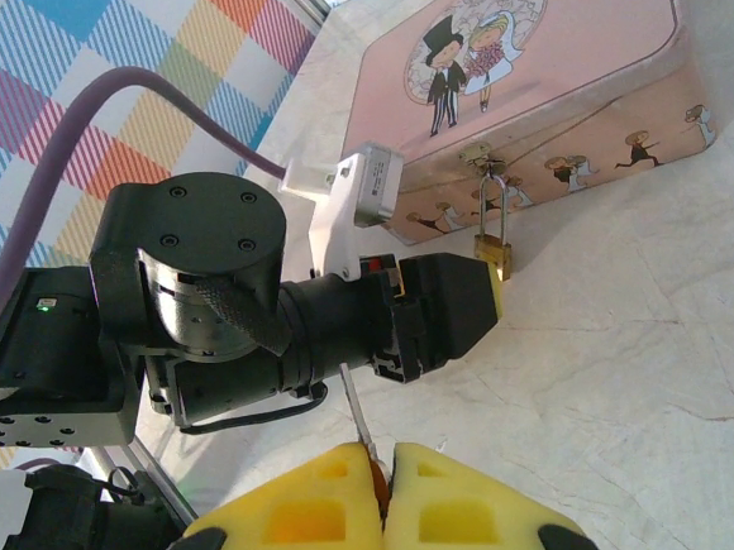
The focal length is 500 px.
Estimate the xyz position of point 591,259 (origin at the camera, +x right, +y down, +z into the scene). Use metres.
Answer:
(0.142, -0.010, 0.313)

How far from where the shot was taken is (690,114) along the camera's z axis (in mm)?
269

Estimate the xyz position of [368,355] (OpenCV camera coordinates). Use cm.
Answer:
(0.1, 4.4, 27.1)

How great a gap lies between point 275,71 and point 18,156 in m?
0.41

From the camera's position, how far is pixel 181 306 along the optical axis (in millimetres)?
181

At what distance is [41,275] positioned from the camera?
0.770 ft

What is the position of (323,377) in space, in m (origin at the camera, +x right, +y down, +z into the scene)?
(-0.023, 0.054, 0.262)

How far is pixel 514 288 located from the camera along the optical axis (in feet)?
1.12

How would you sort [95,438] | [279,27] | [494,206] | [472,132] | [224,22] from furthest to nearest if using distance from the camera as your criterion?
1. [279,27]
2. [224,22]
3. [494,206]
4. [472,132]
5. [95,438]

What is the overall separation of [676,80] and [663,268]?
0.329 ft

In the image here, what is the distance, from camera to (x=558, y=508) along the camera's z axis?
0.856 feet

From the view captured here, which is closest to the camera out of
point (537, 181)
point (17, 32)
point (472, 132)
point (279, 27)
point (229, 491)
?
point (472, 132)

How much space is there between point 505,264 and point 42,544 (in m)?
0.41

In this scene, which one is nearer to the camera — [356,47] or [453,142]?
[453,142]

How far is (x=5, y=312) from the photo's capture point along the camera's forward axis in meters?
0.21

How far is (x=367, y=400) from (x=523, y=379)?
0.428 ft

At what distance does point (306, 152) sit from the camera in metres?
0.65

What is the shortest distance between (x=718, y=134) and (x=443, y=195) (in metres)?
0.17

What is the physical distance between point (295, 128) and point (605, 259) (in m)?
0.51

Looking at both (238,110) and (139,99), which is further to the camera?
(238,110)

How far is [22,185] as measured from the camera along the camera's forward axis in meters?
0.64

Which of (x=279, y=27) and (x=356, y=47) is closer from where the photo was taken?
(x=356, y=47)

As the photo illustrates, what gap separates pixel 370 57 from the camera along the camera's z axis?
17.67 inches
